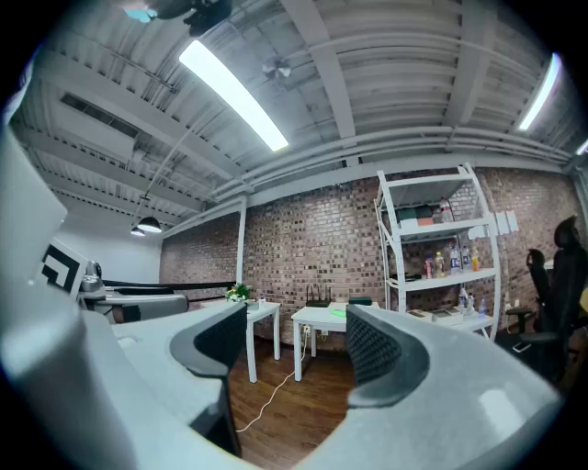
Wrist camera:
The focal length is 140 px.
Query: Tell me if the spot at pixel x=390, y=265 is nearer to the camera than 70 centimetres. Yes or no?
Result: no
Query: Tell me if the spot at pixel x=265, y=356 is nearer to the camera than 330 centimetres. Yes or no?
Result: yes
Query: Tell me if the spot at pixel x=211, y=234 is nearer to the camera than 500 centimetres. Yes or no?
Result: yes
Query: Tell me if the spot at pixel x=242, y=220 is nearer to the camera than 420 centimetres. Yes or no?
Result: yes
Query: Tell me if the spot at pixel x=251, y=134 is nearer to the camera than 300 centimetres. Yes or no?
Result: yes
